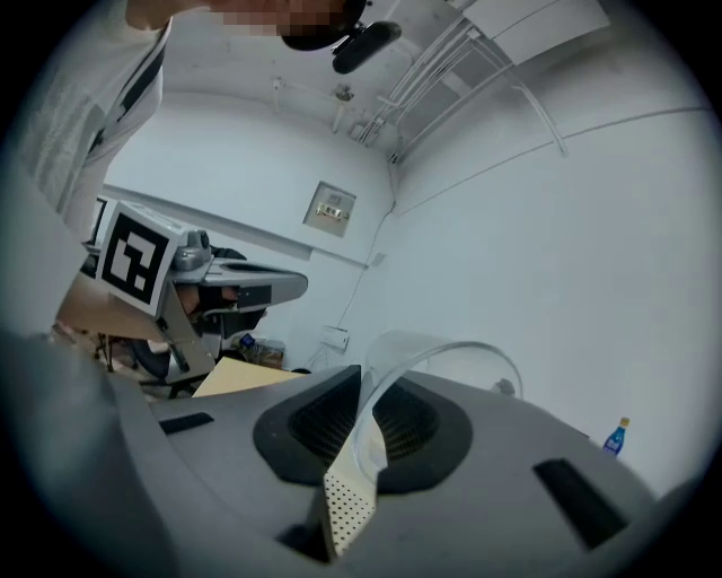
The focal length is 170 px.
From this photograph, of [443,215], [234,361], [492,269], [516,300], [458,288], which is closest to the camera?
[234,361]

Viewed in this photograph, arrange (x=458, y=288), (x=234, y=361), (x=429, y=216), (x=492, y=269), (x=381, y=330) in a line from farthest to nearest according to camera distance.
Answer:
(x=381, y=330) → (x=429, y=216) → (x=458, y=288) → (x=492, y=269) → (x=234, y=361)

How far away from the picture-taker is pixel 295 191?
162.0 centimetres

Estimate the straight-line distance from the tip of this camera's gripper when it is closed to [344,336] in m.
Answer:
1.907

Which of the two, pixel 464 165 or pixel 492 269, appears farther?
pixel 464 165

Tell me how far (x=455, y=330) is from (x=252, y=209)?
204.9 centimetres

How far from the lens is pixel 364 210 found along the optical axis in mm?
1915

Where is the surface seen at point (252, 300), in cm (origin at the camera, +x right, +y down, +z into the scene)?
(-11.1, 1.4, 15.1)

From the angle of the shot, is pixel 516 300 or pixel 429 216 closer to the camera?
pixel 516 300

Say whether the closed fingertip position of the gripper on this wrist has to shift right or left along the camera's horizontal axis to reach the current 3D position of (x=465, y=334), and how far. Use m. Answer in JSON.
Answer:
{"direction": "right", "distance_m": 0.549}

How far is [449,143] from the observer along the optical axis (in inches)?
48.09

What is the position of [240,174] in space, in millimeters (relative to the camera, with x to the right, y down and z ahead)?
(-1315, -1196, 1387)

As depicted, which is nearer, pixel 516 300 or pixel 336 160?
pixel 516 300

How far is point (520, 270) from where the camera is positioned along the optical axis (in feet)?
2.030

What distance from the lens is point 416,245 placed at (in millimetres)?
1417

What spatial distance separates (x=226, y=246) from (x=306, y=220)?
35.72 inches

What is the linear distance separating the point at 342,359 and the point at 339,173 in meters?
2.221

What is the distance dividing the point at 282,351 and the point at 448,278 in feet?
5.750

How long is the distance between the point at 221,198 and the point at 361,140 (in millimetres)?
1801

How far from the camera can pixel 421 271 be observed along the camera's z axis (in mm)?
1287

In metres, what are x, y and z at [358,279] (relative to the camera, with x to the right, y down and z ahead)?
(-0.070, -0.083, 2.000)

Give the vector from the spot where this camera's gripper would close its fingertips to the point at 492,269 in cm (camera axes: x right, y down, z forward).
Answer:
(67.0, -14.2, 65.1)

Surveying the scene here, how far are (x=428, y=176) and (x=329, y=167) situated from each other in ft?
3.636

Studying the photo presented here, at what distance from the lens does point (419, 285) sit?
1276 millimetres

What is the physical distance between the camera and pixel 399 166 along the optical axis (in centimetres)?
207.2

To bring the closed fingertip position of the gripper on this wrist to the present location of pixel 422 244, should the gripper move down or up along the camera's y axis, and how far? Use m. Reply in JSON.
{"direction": "up", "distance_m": 0.401}

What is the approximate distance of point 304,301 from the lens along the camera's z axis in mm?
1809
